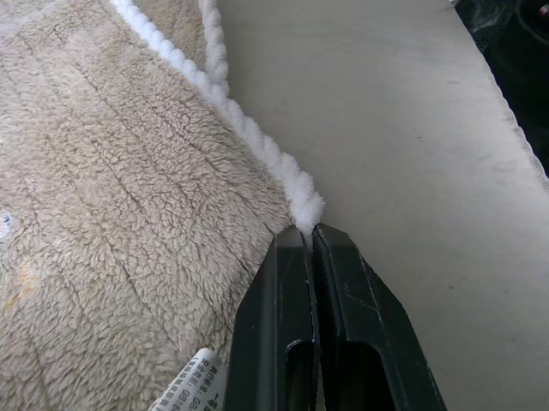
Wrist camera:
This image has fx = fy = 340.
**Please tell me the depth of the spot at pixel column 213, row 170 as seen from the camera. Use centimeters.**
Around 10.3 cm.

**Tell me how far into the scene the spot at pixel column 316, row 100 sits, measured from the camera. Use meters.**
About 0.130 m.

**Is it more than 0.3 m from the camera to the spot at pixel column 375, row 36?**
no

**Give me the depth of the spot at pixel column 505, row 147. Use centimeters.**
The spot at pixel column 505, row 147 sits about 12.1 cm away.

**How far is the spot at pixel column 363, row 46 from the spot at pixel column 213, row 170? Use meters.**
0.096 m

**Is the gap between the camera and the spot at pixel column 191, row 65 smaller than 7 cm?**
no

